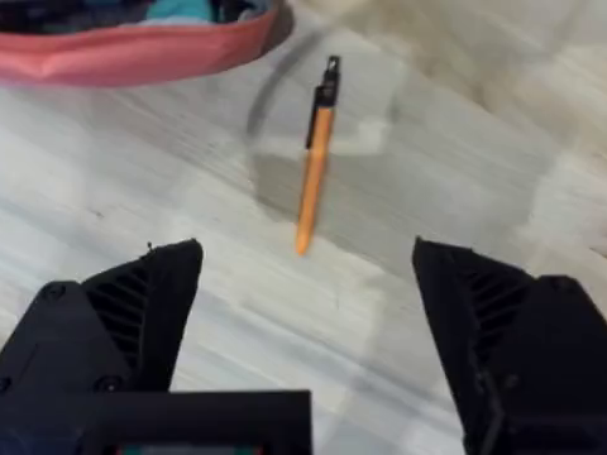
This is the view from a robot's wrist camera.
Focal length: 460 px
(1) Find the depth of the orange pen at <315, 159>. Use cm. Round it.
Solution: About 32 cm.
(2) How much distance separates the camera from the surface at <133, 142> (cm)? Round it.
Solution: I'd say 34 cm.
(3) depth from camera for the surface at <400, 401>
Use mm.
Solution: About 406 mm from the camera.
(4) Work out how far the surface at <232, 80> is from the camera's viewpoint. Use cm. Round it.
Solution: About 32 cm.
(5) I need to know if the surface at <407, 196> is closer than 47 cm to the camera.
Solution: Yep
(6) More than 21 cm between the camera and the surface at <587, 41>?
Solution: Yep
